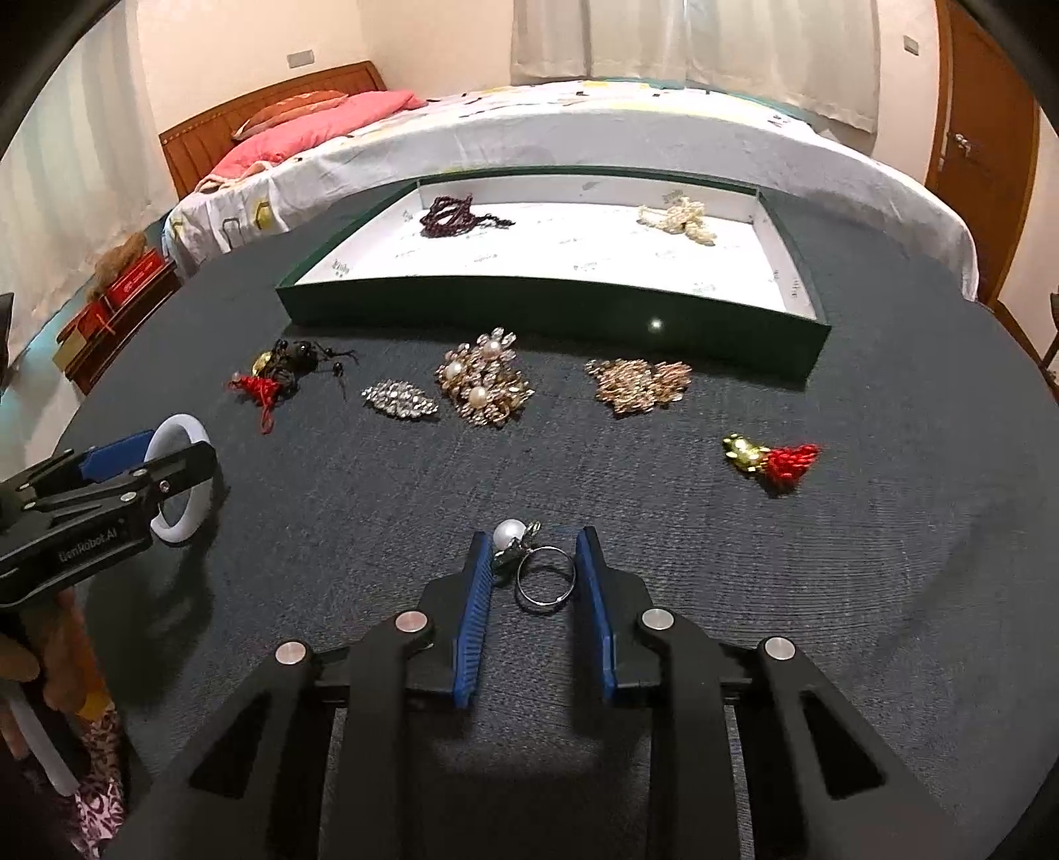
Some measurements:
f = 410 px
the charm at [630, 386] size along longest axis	0.041 m.
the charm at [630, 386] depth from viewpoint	0.169 m.
